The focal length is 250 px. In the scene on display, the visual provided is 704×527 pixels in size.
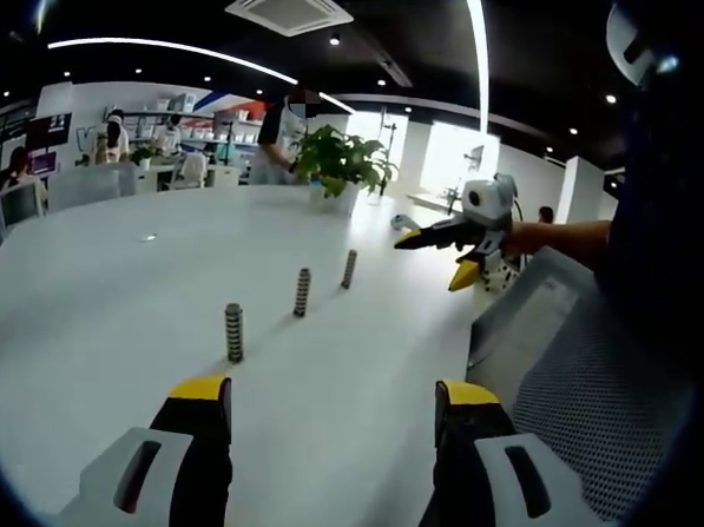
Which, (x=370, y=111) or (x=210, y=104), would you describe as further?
(x=370, y=111)

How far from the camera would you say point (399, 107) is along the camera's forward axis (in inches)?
186.38

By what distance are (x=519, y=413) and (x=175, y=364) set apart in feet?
1.021

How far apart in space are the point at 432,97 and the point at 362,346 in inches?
199.69

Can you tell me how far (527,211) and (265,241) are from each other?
515.1 cm

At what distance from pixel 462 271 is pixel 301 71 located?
17.398 ft

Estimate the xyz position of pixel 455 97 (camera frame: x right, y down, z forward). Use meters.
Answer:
(1.985, -3.112, 3.636)

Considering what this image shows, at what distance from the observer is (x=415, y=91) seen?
12.874 feet

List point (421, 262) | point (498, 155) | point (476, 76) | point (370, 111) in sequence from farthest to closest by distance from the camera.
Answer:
point (370, 111) → point (498, 155) → point (476, 76) → point (421, 262)

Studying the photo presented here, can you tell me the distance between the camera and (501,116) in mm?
3328

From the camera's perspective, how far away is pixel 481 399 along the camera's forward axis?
8.3 cm

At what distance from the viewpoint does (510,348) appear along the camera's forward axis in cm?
24.2

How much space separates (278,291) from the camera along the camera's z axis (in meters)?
0.326

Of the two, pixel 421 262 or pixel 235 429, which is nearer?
pixel 235 429

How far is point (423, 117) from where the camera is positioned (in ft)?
15.025

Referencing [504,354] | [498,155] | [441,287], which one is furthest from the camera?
[498,155]

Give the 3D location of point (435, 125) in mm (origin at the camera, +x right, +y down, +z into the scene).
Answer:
(1770, -2864, 4431)

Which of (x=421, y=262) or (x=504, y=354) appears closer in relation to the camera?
(x=504, y=354)

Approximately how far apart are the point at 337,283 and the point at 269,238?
21.9cm

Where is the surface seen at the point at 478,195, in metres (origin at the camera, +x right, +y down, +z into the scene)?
(0.181, -0.097, 0.316)

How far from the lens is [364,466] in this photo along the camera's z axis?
130 mm

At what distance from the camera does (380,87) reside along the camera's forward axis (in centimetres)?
415.6

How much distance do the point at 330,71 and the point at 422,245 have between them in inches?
198.82
